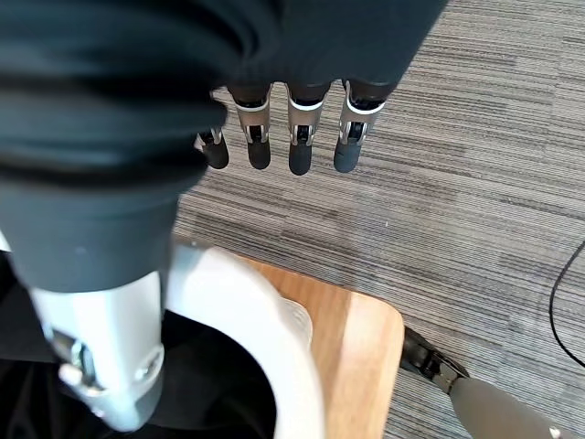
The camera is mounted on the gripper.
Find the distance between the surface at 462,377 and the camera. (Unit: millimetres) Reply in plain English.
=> The z-distance from the camera to the surface at 462,377 is 446 millimeters.
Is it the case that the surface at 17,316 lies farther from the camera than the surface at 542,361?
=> No
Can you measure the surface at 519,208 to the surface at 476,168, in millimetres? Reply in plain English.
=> A string stretched from the surface at 519,208 to the surface at 476,168 would measure 105 millimeters.
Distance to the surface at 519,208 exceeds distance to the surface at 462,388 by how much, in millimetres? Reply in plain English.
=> The depth of the surface at 519,208 exceeds that of the surface at 462,388 by 127 millimeters.
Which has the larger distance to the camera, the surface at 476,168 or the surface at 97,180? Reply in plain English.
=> Between the surface at 476,168 and the surface at 97,180, the one lying at greater depth is the surface at 476,168.
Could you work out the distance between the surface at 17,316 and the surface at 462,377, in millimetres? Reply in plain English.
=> The segment joining the surface at 17,316 and the surface at 462,377 has a length of 544 millimeters.
